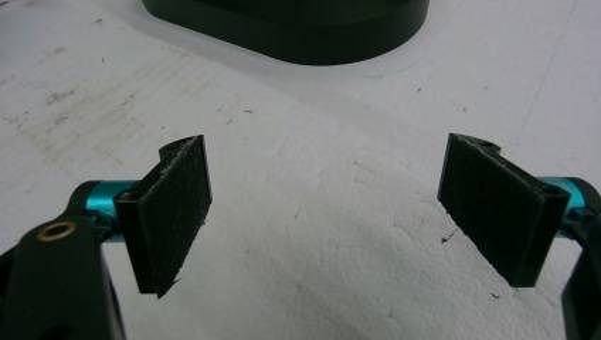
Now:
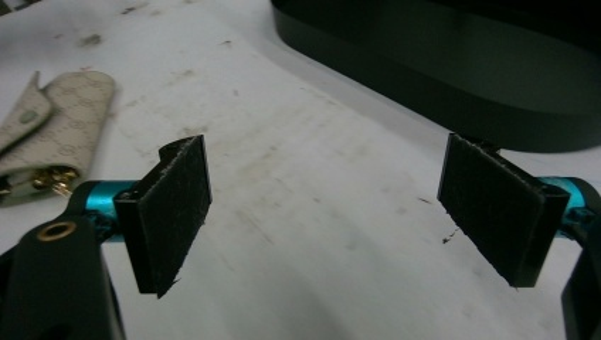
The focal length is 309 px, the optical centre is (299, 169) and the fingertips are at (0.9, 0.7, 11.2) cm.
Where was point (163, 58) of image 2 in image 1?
[35, 41]
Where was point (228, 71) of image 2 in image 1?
[98, 44]
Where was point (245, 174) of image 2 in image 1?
[105, 120]
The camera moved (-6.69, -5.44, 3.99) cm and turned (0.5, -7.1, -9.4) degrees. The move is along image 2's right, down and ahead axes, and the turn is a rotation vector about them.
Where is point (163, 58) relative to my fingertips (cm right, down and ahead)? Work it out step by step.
Match in image 1: (35, 41)
Lens distortion: small
Without the rotation = (35, 41) rotated by (-0.5, 7.1, 9.4) degrees = (117, 20)
Shift in x = 117 - 163 = -46 px
Pixels from centre = 117 - 299 = -182 px
Depth = (focal length * move right - pixels from centre * move ahead) / shift = (309 * (-6.69) - (-182) * 3.99) / (-46) = (-2067.21 - (-726.18)) / (-46) = -1341.03 / (-46) = 29.2 cm
Right of the camera = (x - centre x) * depth / focal length = (163 - 299) * 29.2 / 309 = -12.9 cm
Down from the camera = (y - centre y) * depth / focal length = (58 - 169) * 29.2 / 309 = -10.5 cm
From the fingertips = (right, down, depth) - fingertips = (-12.9, -10.5, 29.2) - (0.9, 0.7, 11.2) = (-13.8, -11.2, 18.0) cm
Between the fingers? no
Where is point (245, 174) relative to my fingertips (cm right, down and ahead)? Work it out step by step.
Match in image 1: (105, 120)
Lens distortion: small
Without the rotation = (105, 120) rotated by (-0.5, 7.1, 9.4) degrees = (164, 100)
Shift in x = 164 - 245 = -81 px
Pixels from centre = 164 - 299 = -135 px
Depth = (focal length * move right - pixels from centre * move ahead) / shift = (309 * (-6.69) - (-135) * 3.99) / (-81) = (-2067.21 - (-538.65)) / (-81) = -1528.56 / (-81) = 18.9 cm
Right of the camera = (x - centre x) * depth / focal length = (245 - 299) * 18.9 / 309 = -3.3 cm
Down from the camera = (y - centre y) * depth / focal length = (174 - 169) * 18.9 / 309 = 0.3 cm
From the fingertips = (right, down, depth) - fingertips = (-3.3, 0.3, 18.9) - (0.9, 0.7, 11.2) = (-4.2, -0.4, 7.7) cm
Between the fingers? no
